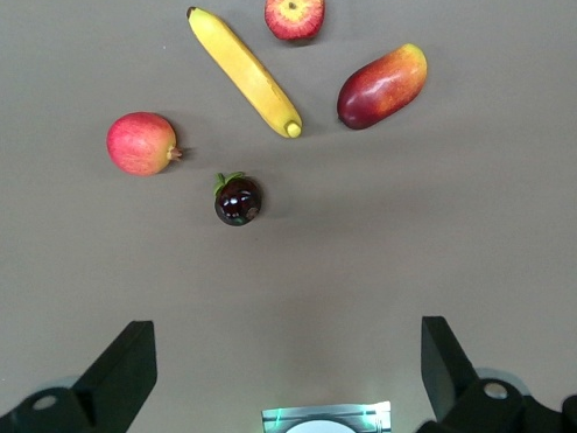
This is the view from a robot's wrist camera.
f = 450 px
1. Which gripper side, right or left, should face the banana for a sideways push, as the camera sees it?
Left
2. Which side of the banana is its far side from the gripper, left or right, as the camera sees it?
Left
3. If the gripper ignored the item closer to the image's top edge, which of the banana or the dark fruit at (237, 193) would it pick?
The dark fruit
